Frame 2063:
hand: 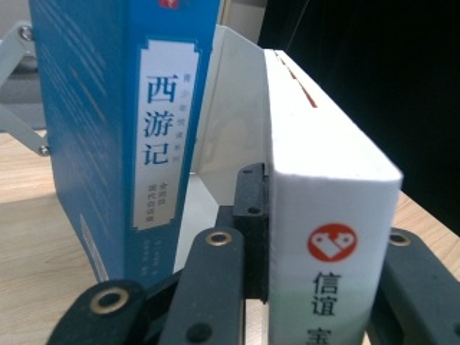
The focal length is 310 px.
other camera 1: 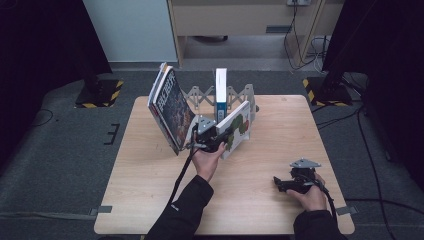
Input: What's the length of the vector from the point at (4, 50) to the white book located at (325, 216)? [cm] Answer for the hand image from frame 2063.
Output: Roughly 25.8 centimeters in a straight line.
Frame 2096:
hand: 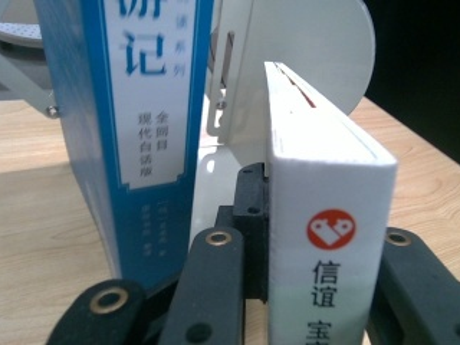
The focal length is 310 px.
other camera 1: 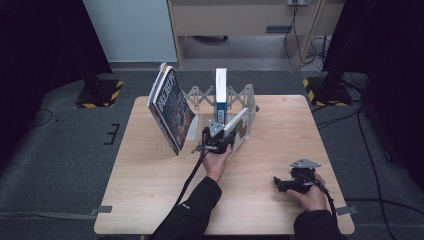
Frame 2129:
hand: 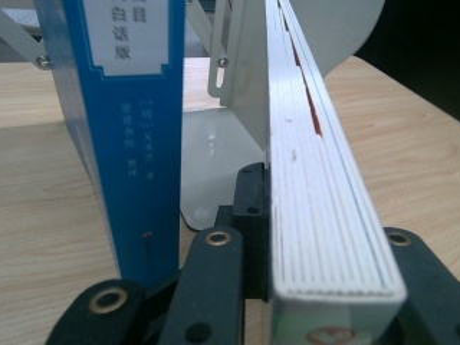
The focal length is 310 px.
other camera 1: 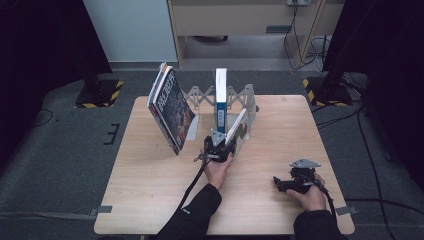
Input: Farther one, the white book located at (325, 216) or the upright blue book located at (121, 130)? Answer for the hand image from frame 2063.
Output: I think the upright blue book.
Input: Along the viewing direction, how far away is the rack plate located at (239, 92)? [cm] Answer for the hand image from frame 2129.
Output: About 28.5 centimeters from the camera.
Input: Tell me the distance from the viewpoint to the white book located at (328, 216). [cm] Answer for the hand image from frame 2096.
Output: Depth: 5.3 centimeters.
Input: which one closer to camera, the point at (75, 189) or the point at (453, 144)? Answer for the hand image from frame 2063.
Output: The point at (75, 189) is closest.
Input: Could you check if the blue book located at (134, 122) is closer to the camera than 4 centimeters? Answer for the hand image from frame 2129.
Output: No.
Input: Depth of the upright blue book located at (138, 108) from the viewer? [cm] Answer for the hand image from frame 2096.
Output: I'd say 8.3 centimeters.
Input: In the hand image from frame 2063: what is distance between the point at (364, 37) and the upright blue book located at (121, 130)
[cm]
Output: That's roughly 137.1 centimeters.
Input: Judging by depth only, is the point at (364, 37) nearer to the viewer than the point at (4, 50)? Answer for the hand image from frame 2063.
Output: No.
